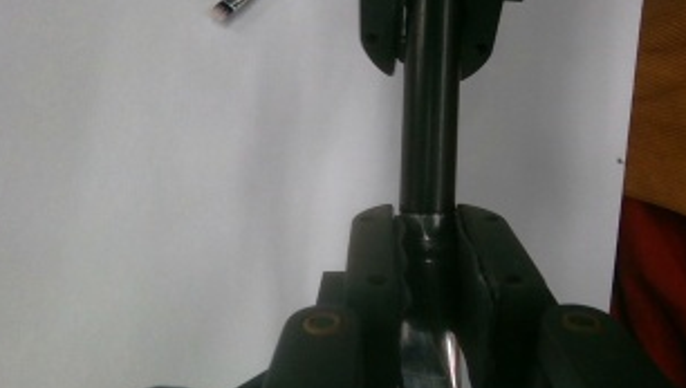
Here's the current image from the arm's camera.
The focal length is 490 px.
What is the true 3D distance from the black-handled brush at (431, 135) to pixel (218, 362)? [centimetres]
Roughly 10.5 cm.
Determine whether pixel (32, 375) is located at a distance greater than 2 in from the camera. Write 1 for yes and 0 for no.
1
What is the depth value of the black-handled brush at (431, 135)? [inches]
Maybe 3.5 in.
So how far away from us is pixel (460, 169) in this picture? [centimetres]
I'd say 16.8 cm.
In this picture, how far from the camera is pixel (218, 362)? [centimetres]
Depth: 15.2 cm.
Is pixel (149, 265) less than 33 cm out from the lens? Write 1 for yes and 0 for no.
1
